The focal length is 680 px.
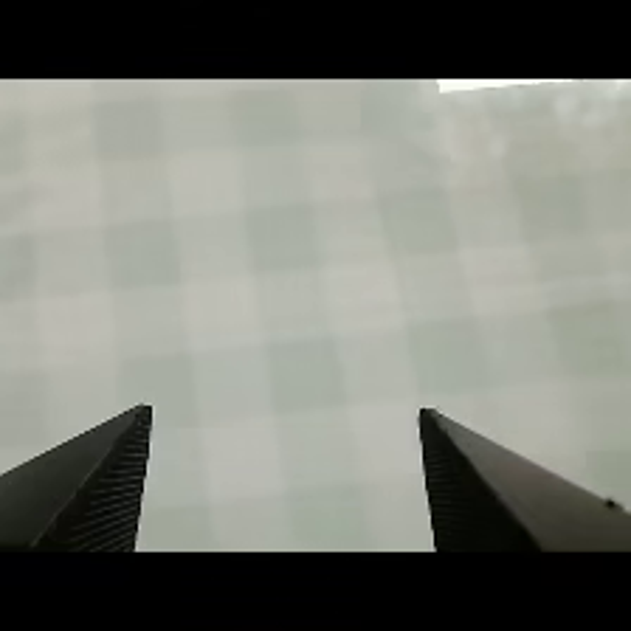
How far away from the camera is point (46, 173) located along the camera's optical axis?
0.375 m

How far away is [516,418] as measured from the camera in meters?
0.350

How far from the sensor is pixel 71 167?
1.236 ft

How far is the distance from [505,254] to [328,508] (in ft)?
0.546

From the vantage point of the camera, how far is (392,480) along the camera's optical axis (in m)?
0.342

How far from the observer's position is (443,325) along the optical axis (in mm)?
360

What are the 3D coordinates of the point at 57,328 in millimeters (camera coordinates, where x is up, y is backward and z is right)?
(-1, -356, -124)

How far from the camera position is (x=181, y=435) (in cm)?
34.4

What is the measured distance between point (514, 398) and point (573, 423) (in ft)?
0.108

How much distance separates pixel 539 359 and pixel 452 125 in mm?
142

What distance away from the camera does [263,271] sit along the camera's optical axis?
365mm

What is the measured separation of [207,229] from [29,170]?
105 millimetres

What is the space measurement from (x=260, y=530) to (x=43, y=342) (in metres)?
0.149

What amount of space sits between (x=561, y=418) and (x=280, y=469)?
0.486 feet

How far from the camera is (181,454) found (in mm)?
341

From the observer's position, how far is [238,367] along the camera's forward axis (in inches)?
13.90

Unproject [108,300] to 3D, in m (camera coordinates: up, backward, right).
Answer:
(0.014, -0.360, -0.099)

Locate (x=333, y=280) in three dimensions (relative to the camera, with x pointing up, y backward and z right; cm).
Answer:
(2.5, -36.5, 2.1)
